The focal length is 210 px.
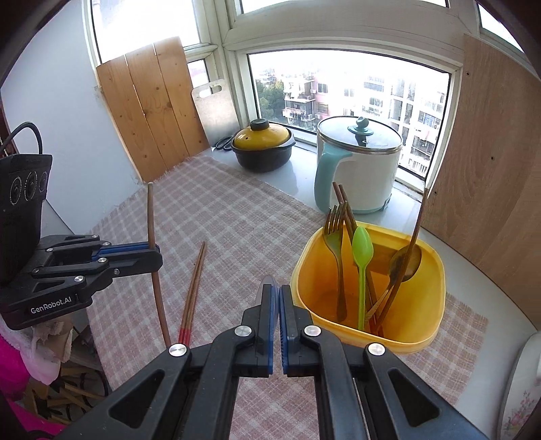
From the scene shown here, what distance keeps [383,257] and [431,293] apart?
0.244 ft

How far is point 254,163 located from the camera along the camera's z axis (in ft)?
1.656

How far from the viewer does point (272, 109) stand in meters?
0.659

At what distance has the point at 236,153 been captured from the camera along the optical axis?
49.9 cm

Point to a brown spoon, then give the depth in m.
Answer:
(414,261), 0.187 m

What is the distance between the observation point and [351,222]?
198 mm

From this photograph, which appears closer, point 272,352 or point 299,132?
point 272,352

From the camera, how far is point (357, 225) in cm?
20.1

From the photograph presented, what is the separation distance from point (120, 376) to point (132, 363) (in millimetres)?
44

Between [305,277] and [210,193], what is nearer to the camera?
[305,277]

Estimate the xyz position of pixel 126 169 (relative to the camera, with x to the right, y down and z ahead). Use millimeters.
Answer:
(-464, -210, 518)

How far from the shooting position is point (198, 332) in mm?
283

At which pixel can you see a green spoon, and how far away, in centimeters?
(362, 250), 19.1 centimeters

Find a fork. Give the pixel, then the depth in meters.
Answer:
[333,237], 0.207 meters

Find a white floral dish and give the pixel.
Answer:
[521, 389]

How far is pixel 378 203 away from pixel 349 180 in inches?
3.63

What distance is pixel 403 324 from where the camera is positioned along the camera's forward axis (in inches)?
7.93

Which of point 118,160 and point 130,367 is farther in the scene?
point 118,160

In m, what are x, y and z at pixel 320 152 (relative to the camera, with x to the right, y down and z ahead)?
(0.090, -0.155, 0.358)

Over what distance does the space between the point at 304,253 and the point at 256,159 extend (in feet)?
1.197

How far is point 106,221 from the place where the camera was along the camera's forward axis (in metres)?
0.504

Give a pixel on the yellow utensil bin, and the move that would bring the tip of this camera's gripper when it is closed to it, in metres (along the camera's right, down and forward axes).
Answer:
(423, 325), offset (0.144, 0.050, 0.018)
